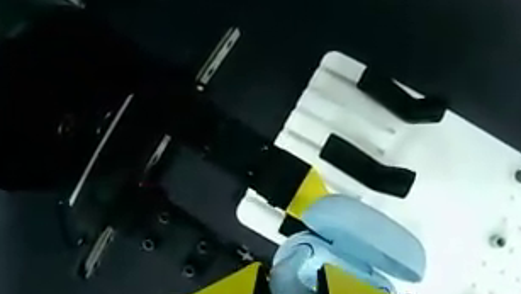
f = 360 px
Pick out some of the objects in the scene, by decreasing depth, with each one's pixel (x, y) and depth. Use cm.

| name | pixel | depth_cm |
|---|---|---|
| black curved bracket | [382, 89] | 26.5 |
| black curved bracket | [338, 152] | 25.5 |

